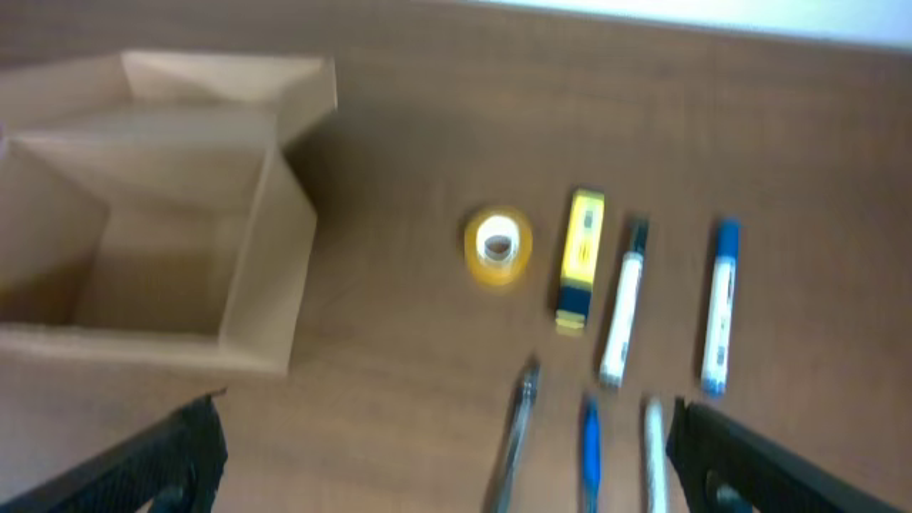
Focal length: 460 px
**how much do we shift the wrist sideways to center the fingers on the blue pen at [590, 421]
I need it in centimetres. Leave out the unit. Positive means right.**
+9.5

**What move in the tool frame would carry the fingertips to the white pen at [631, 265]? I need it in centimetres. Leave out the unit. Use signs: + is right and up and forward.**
[+13.7, -8.5, +25.0]

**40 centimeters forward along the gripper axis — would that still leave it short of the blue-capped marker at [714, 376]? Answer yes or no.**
no

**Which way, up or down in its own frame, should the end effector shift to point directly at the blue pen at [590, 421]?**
down

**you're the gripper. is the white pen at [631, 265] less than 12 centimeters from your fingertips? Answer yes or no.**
no

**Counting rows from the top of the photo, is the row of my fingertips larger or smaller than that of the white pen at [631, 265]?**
larger

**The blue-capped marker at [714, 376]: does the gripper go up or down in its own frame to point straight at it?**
down

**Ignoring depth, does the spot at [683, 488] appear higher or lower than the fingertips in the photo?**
lower

